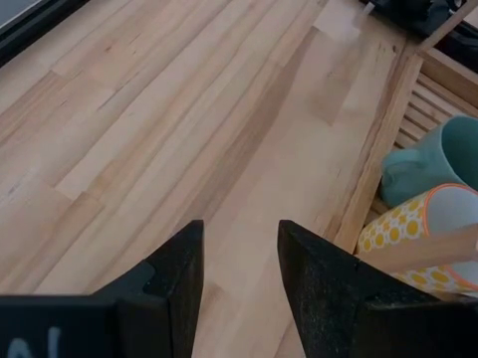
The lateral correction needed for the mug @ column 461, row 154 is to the right.
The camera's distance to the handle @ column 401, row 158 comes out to 30.6 cm.
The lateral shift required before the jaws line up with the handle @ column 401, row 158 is 16.5 cm right.
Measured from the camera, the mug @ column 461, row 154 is 34.3 cm away.
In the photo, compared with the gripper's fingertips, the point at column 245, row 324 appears lower.
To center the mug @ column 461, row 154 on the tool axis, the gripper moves 25.1 cm right and 3.4 cm down.
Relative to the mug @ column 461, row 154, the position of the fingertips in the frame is lower.
